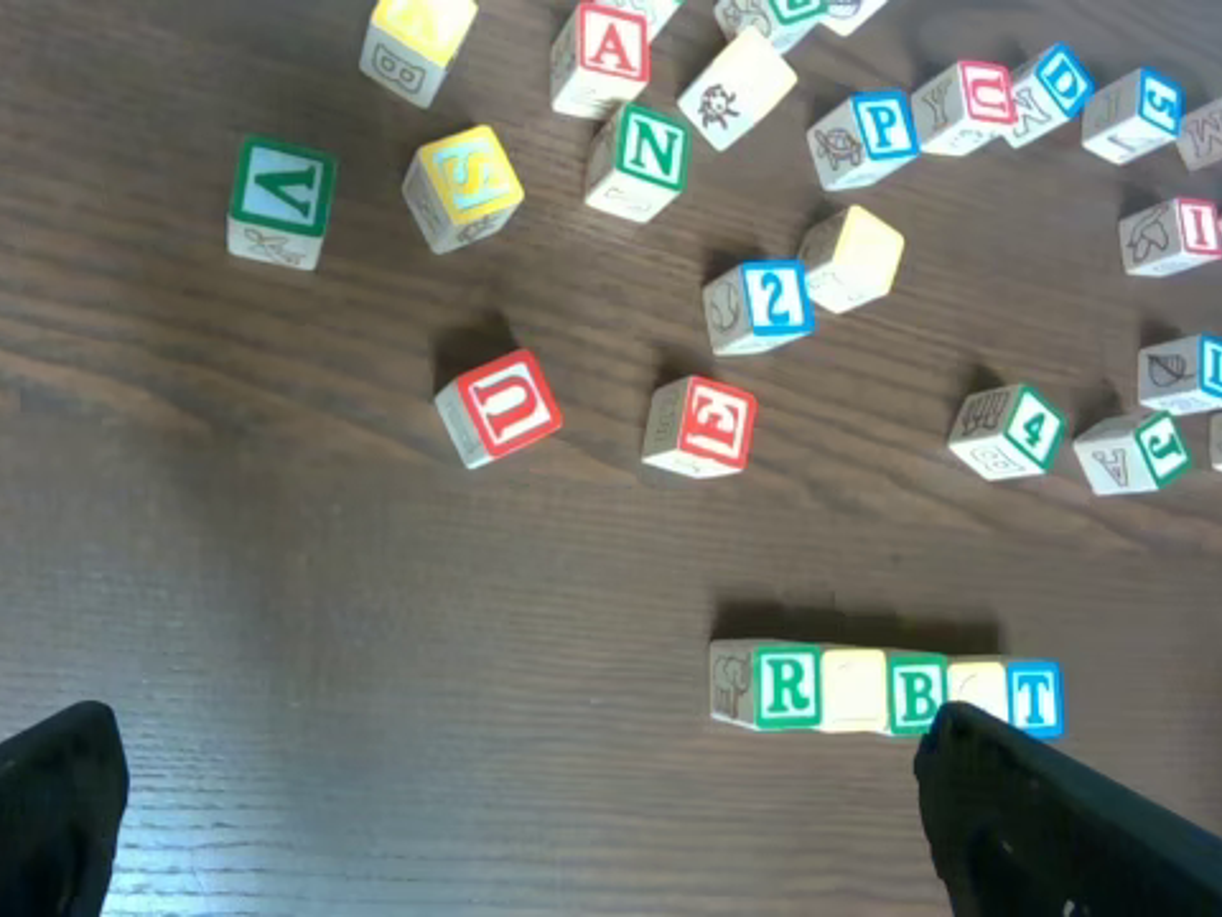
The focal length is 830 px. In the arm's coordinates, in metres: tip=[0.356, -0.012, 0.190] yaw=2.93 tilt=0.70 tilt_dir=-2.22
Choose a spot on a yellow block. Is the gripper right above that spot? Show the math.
Yellow block: at (472, 179)
Where the gripper would land: (314, 651)
Error right in the picture ≈ 0.042 m
Error up in the picture ≈ 0.160 m
Picture right, in the arm's axes = (cos(yaw), sin(yaw)) = (cos(2.93), sin(2.93)) = (-0.978, 0.210)
Picture up, in the arm's axes = (-sin(yaw), cos(yaw)) = (-0.210, -0.978)
Move = error right * picture right + error up * picture up = 0.042 * (-0.978, 0.210) + 0.160 * (-0.210, -0.978) = (-0.075, -0.148) m
New position = tip + move = (0.356, -0.012) + (-0.075, -0.148) = (0.281, -0.160) m
Distance to move = sqrt((-0.075)^2 + (-0.148)^2) = 0.166 m
Lined up (within 0.02 m)? 0.166 >= 0.02, so no
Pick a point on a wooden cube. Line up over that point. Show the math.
Wooden cube: at (495, 403)
Where the gripper would land: (314, 651)
Error right in the picture ≈ 0.053 m
Error up in the picture ≈ 0.082 m
Picture right, in the arm's axes = (cos(yaw), sin(yaw)) = (cos(2.93), sin(2.93)) = (-0.978, 0.210)
Picture up, in the arm's axes = (-sin(yaw), cos(yaw)) = (-0.210, -0.978)
Move = error right * picture right + error up * picture up = 0.053 * (-0.978, 0.210) + 0.082 * (-0.210, -0.978) = (-0.069, -0.069) m
New position = tip + move = (0.356, -0.012) + (-0.069, -0.069) = (0.287, -0.081) m
Distance to move = sqrt((-0.069)^2 + (-0.069)^2) = 0.098 m
Lined up already (within 0.02 m)? 0.098 >= 0.02, so no
